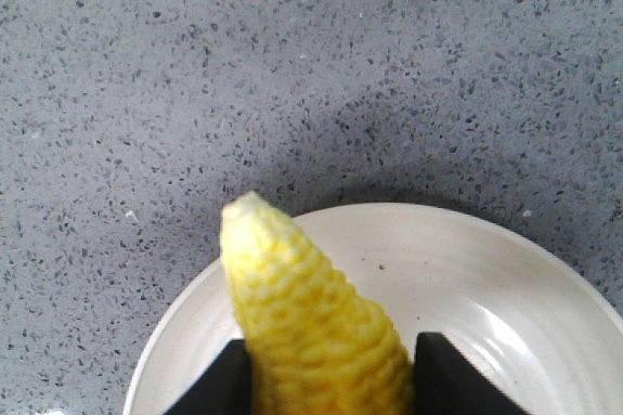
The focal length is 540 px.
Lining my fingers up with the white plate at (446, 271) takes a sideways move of 0.042 m right.
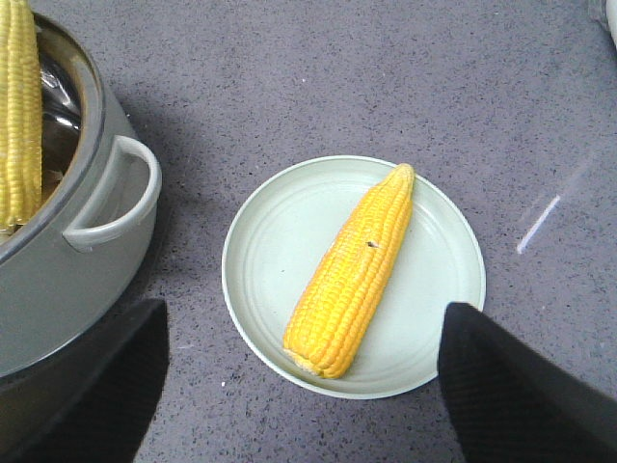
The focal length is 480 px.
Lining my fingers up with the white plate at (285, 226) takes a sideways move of 0.016 m left.
